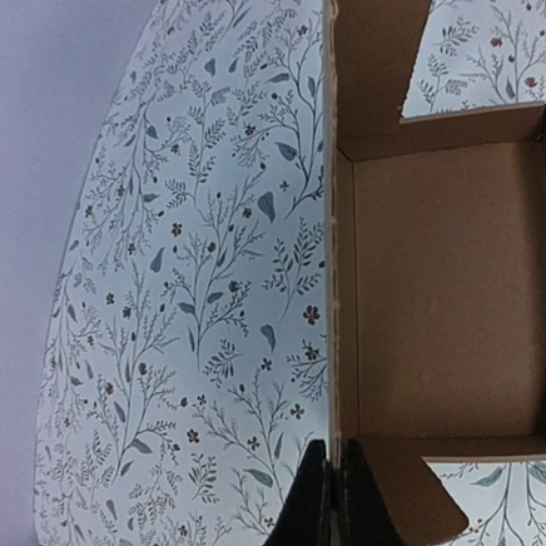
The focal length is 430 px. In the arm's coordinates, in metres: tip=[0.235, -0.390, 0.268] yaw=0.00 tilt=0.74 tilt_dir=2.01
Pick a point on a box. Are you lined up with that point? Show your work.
Box: at (451, 302)
Going straight down, the gripper lands at: (451, 370)
Gap right in the image ≈ 0.001 m
Gap up in the image ≈ 0.056 m
Image right, in the arm's axes = (cos(yaw), sin(yaw)) = (cos(0.00), sin(0.00)) = (1.000, 0.000)
Image up, in the arm's axes = (-sin(yaw), cos(yaw)) = (0.000, 1.000)
Move = gap right * image right + gap up * image up = 0.001 * (1.000, 0.000) + 0.056 * (0.000, 1.000) = (0.001, 0.056) m
New position = tip + move = (0.235, -0.390) + (0.001, 0.056) = (0.236, -0.334) m
Distance to move = sqrt(0.001^2 + 0.056^2) = 0.056 m
Lined up (within 0.02 m)? 0.056 >= 0.02, so no
